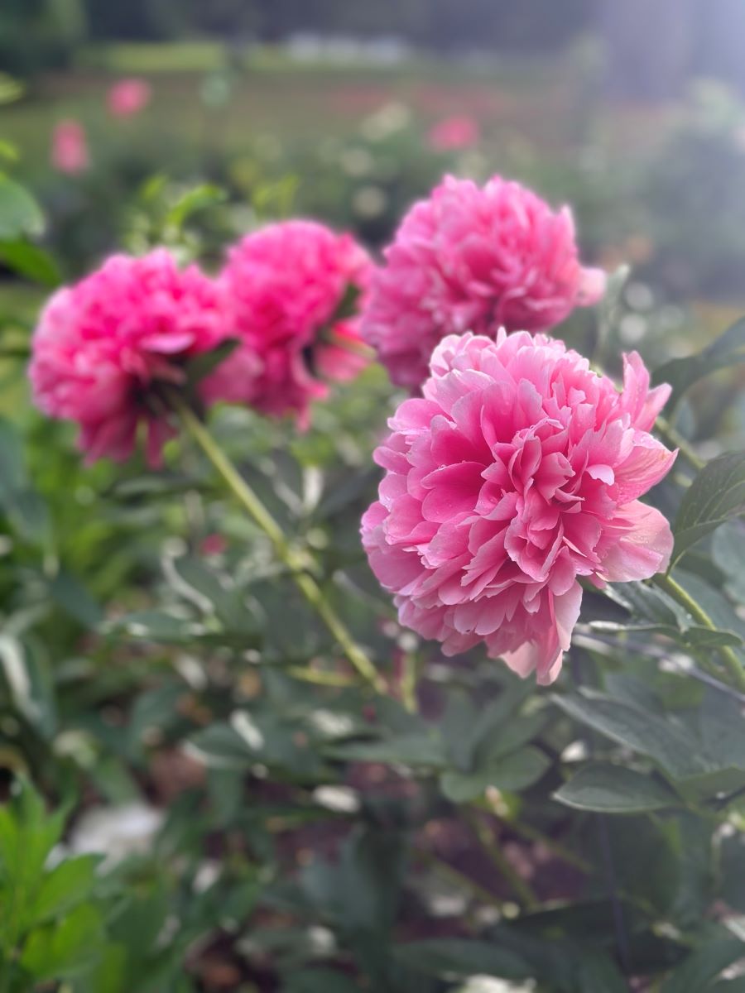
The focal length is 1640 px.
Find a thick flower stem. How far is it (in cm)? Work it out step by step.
Pixel: (276, 540)
Opposite edges: (172, 394), (383, 689)
Span in pixels = sqrt((383 - 172)**2 + (689 - 394)**2) = 363 px
Actual span ~ 20.1 cm
Distance from the camera = focal length * actual span / span in pixels = 1640 * 20.1 / 363 = 90.8 cm
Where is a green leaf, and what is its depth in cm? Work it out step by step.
Pixel: (637, 731)
Opposite edges: (555, 697), (707, 769)
Span in pixels = sqrt((707 - 555)**2 + (769 - 697)**2) = 168 px
Actual span ~ 7.1 cm
Distance from the camera = focal length * actual span / span in pixels = 1640 * 7.1 / 168 = 69.3 cm
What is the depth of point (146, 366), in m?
0.84
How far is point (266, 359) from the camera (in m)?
0.88
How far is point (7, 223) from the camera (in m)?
0.91
